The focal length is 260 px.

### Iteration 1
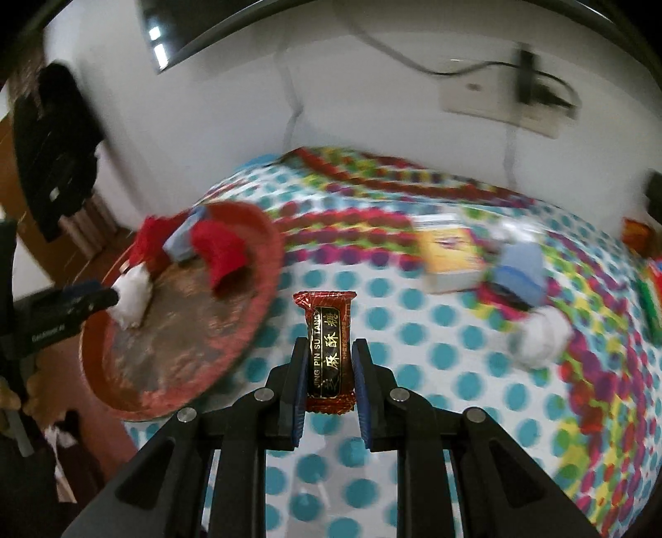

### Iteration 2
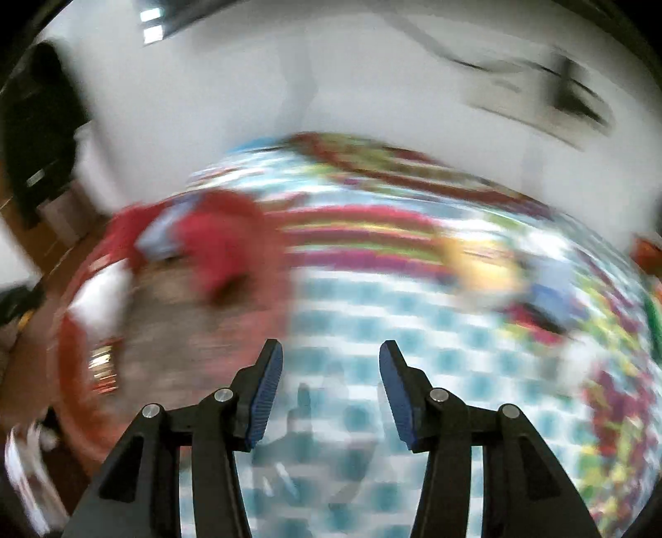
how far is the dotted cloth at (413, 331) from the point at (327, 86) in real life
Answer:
roughly 35.8 cm
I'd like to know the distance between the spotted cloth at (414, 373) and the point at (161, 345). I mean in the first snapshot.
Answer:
roughly 26.3 cm
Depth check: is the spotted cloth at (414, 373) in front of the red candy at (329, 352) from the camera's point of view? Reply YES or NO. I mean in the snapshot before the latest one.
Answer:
NO
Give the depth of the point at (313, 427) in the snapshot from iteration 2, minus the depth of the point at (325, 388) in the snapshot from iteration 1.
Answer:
4.6 cm
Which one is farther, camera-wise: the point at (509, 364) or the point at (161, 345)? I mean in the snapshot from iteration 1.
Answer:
the point at (161, 345)
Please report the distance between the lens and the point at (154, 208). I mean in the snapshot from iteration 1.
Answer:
roughly 105.2 cm
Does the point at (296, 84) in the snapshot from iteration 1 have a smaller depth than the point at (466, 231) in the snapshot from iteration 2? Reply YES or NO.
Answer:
NO
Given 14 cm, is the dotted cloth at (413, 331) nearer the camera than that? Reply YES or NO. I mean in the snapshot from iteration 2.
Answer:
NO
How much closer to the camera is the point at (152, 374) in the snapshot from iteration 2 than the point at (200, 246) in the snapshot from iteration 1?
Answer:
9.3 cm
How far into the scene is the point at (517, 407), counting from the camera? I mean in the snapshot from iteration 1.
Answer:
roughly 14.2 cm
